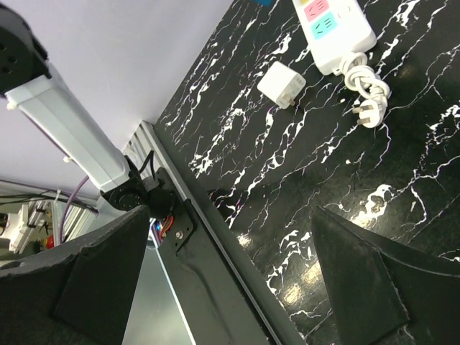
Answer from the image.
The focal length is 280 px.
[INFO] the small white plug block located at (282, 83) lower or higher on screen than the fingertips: higher
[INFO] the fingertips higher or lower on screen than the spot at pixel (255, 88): lower
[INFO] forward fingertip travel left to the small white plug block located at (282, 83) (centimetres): 30.2
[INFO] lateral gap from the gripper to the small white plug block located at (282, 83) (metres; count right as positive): 0.078
